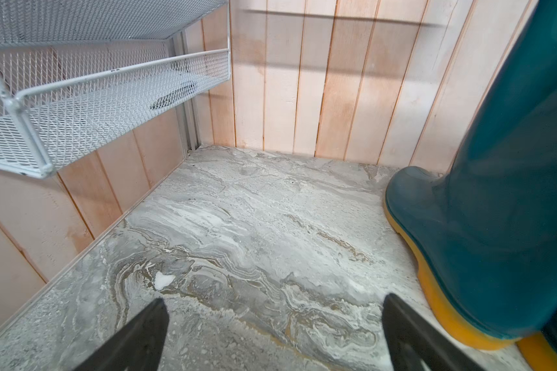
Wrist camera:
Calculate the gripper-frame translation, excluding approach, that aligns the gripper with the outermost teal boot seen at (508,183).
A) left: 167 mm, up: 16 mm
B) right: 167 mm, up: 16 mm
B
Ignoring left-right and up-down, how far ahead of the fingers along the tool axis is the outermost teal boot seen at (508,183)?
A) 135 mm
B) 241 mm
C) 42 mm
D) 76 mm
D
